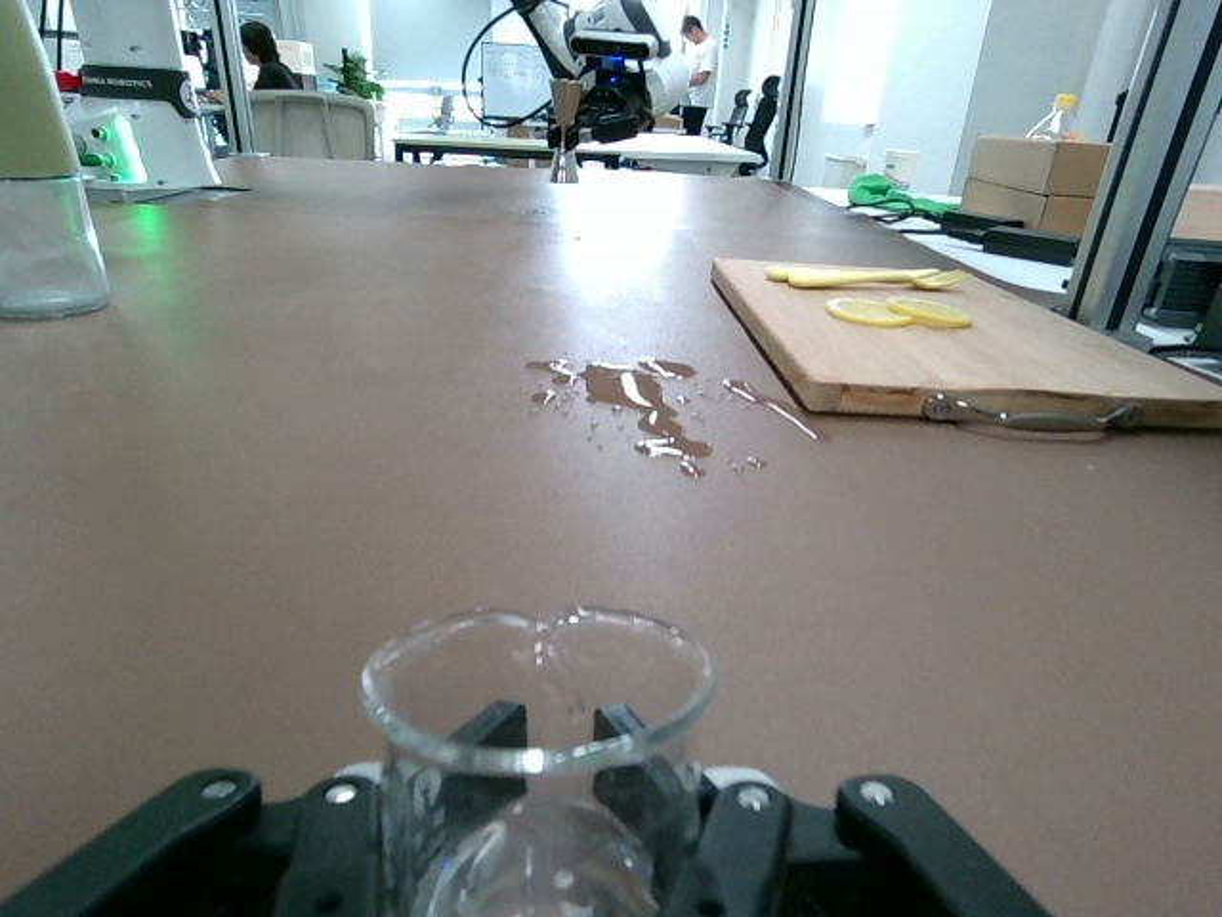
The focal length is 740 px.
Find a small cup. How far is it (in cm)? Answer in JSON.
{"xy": [541, 778], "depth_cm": 10.6}
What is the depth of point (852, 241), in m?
0.919
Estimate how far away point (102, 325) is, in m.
0.461
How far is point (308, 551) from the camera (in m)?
0.247
